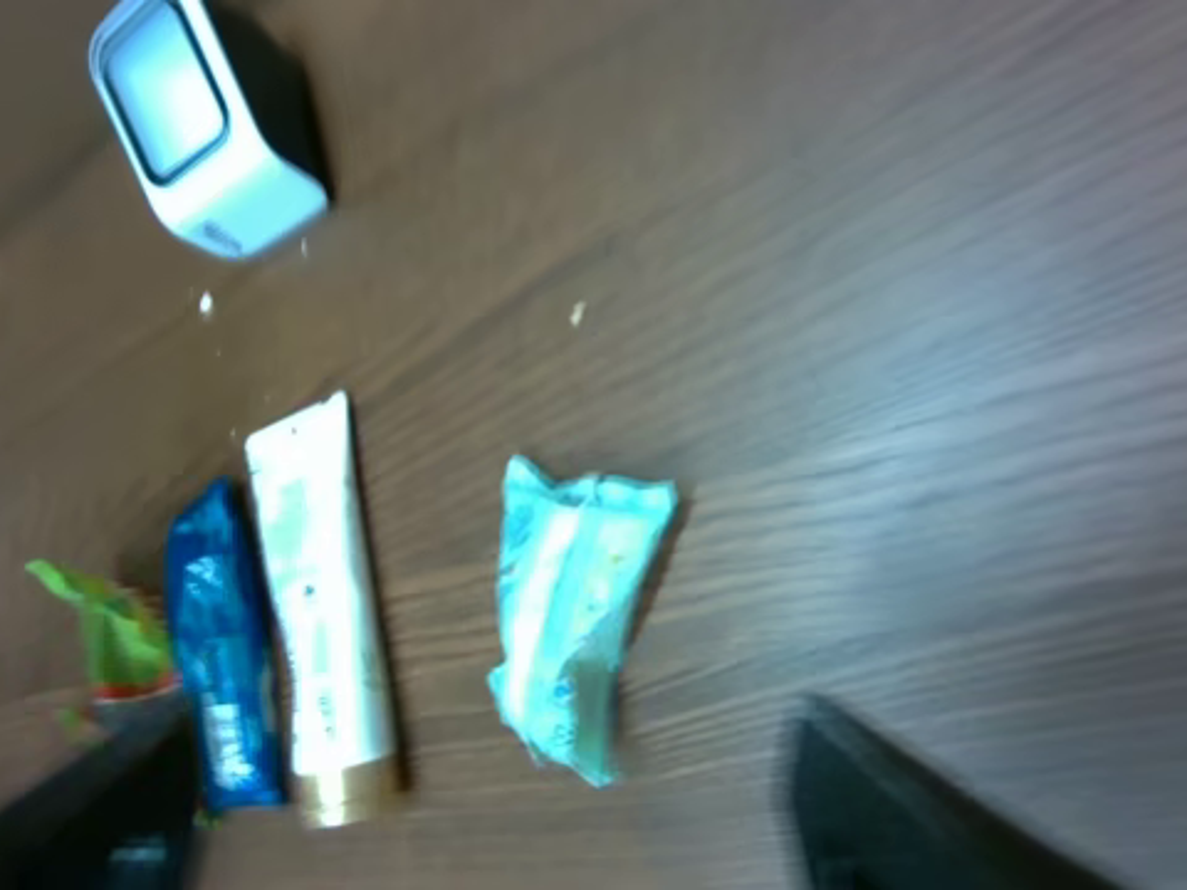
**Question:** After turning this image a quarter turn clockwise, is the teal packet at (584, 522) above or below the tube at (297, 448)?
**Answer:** Below

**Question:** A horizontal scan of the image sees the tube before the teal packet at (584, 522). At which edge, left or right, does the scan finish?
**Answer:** Right

